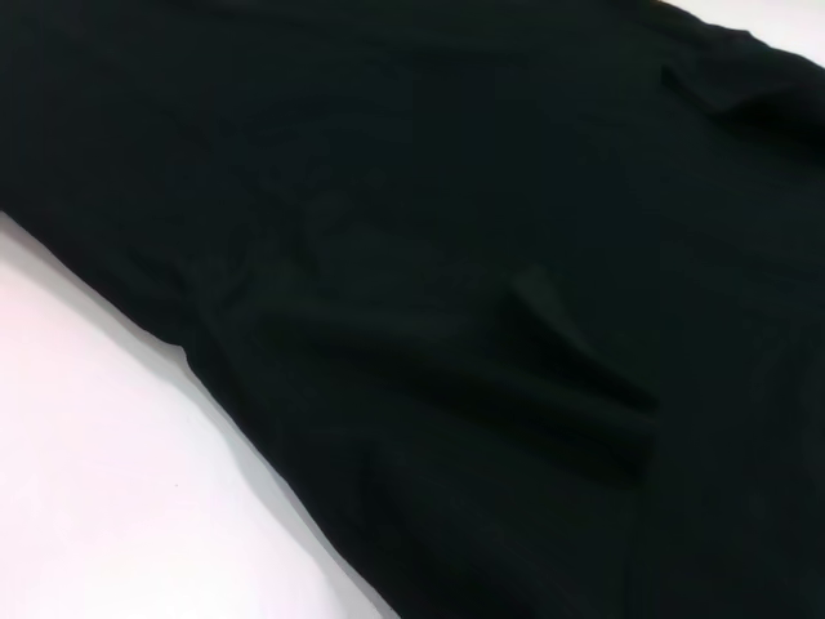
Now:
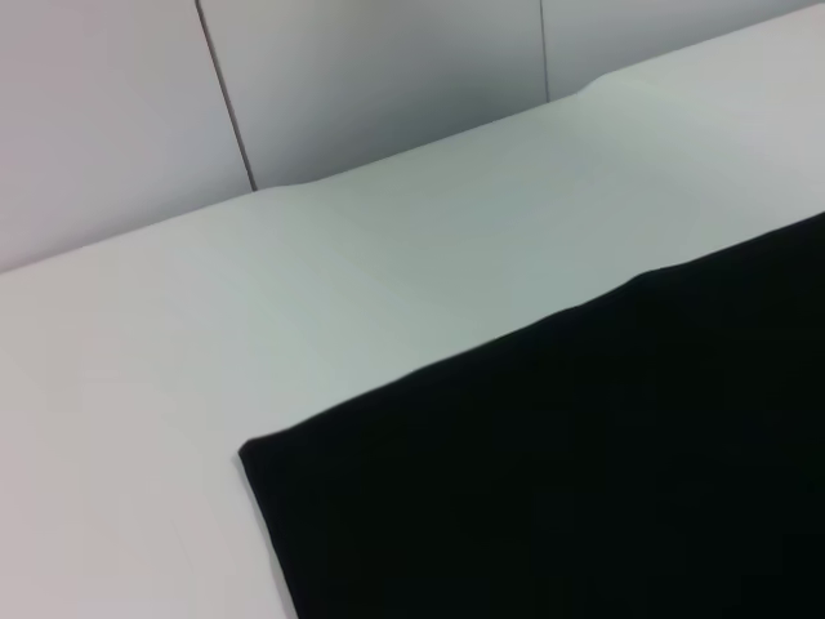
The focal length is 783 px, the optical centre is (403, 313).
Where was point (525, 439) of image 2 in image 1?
[164, 21]
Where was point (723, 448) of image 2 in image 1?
[314, 33]
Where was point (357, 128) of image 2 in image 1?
out of view
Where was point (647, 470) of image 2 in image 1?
[257, 40]
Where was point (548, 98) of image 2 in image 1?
out of view
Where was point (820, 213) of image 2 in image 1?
out of view
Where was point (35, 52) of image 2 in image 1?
out of view
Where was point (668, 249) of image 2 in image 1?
out of view
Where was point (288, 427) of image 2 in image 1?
out of view
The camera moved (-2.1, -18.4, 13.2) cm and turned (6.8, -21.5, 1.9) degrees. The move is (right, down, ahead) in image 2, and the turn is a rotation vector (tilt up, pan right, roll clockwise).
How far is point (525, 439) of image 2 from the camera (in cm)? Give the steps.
Same point in image 1: (164, 21)
Lens distortion: small
With the camera's turn undone = (164, 21) rotated by (-6.8, 21.5, -1.9) degrees = (461, 136)
Parallax in y = 136 - 439 = -303 px
Pixels from centre = 136 - 313 = -177 px
Depth = (focal length * move down - pixels from centre * move ahead) / parallax = (783 * (-18.4) - (-177) * 13.2) / (-303) = (-14407.2 - (-2336.4)) / (-303) = -12070.8 / (-303) = 39.8 cm
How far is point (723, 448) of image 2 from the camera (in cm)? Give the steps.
Same point in image 1: (314, 33)
Lens distortion: small
With the camera's turn undone = (314, 33) rotated by (-6.8, 21.5, -1.9) degrees = (603, 127)
Parallax in y = 127 - 448 = -321 px
Pixels from centre = 127 - 313 = -186 px
Depth = (focal length * move down - pixels from centre * move ahead) / parallax = (783 * (-18.4) - (-186) * 13.2) / (-321) = (-14407.2 - (-2455.2)) / (-321) = -11952 / (-321) = 37.2 cm
